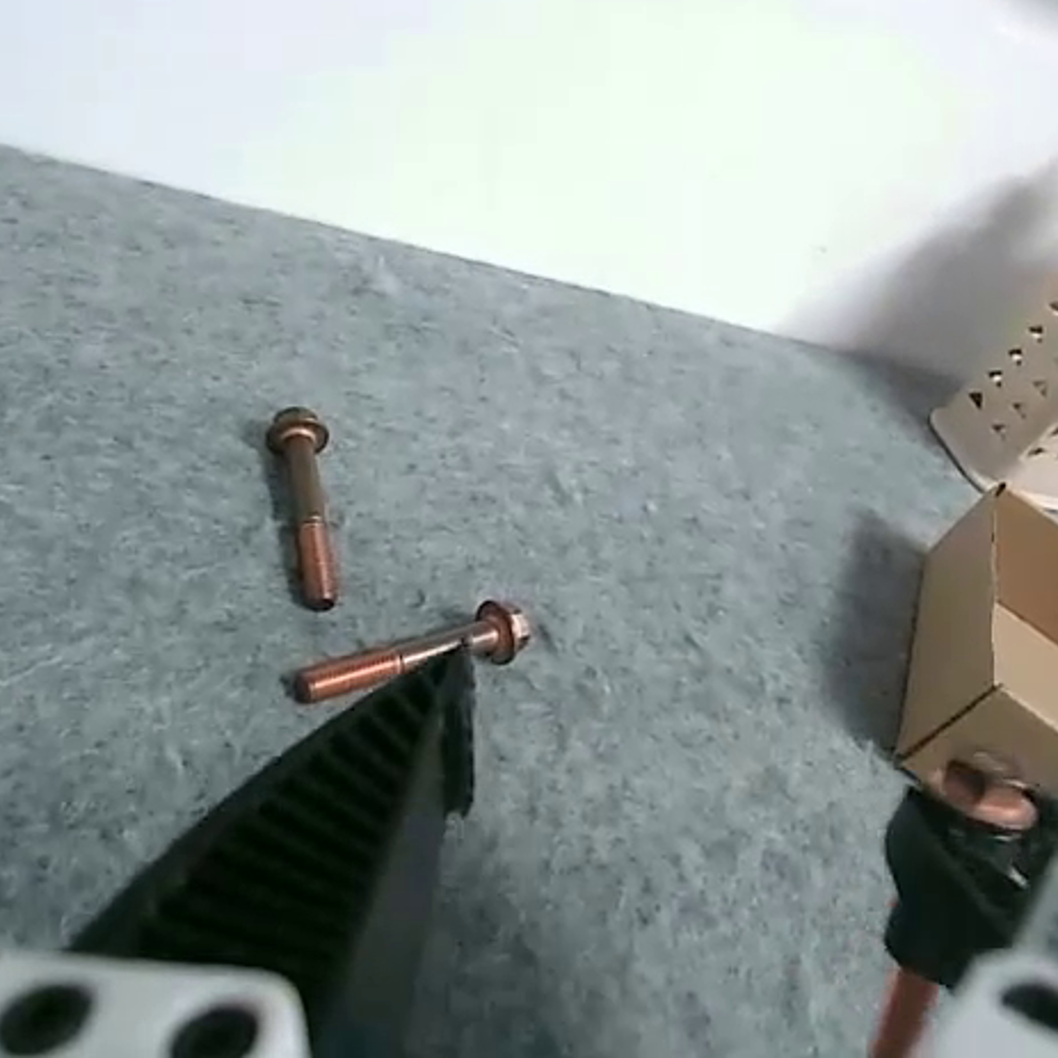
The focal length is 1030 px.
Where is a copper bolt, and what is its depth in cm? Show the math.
Pixel: (499, 634)
Endpoints: (296, 673), (529, 625)
Span in the image = √((529 - 296)² + (673 - 625)²) = 238 px
True span ≈ 7.4 cm
Depth = focal length · true span / span in the image = 1030 · 7.4 / 238 = 32.0 cm
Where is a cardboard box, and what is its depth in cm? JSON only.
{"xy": [1036, 624], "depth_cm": 48.4}
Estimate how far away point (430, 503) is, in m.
0.363
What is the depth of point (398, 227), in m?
0.482
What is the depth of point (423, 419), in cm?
39.6
